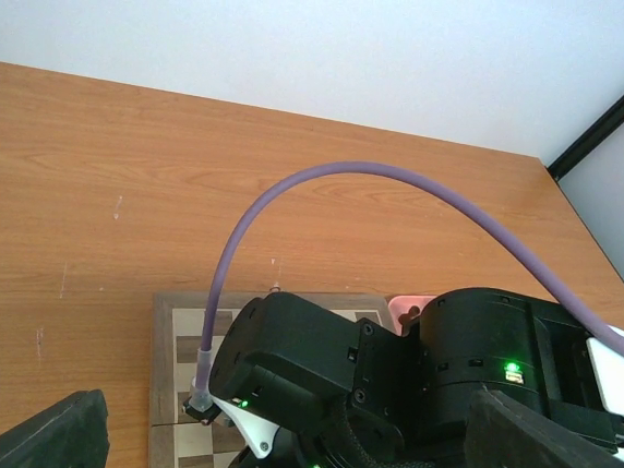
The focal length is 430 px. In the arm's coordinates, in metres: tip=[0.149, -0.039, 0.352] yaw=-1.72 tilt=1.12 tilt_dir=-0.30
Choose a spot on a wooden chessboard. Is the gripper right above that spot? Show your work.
Wooden chessboard: pixel (191, 455)
Spot straight below the gripper: below the image
Offset right in the image ≈ 0.010 m
Offset up in the image ≈ 0.064 m
Image right, in the arm's axes = (cos(yaw), sin(yaw)) = (cos(-1.72), sin(-1.72)) = (-0.149, -0.989)
Image up, in the arm's axes = (-sin(yaw), cos(yaw)) = (0.989, -0.149)
Move = offset right × image right + offset up × image up = 0.010 × (-0.149, -0.989) + 0.064 × (0.989, -0.149) = (0.062, -0.019) m
Goal = tip + move = (0.149, -0.039) + (0.062, -0.019) = (0.211, -0.058) m
Length of the move = √(0.062² + (-0.019)²) = 0.065 m
Lined up (within 0.02 m)? 0.065 ≥ 0.02, so no
